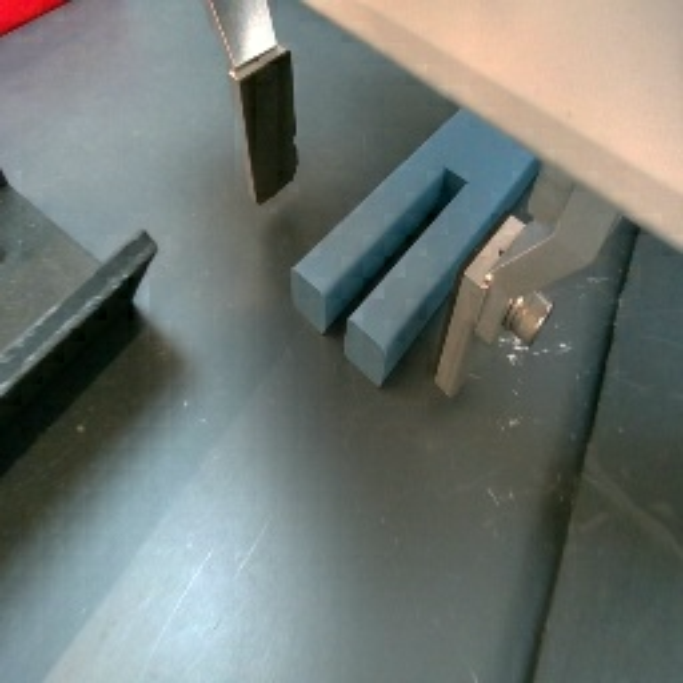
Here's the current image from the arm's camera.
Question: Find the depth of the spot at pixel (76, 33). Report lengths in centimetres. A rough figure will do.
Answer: The camera is 25 cm from the spot at pixel (76, 33).

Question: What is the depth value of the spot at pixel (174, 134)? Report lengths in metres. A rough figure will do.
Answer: Around 0.20 m.

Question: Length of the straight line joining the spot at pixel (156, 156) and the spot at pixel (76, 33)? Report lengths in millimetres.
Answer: 117 mm or so.

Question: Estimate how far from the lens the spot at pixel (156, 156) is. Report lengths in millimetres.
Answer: About 192 mm from the camera.

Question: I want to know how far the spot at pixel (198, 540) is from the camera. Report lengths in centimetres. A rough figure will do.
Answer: Around 11 cm.

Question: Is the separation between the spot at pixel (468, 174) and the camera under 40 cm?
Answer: yep

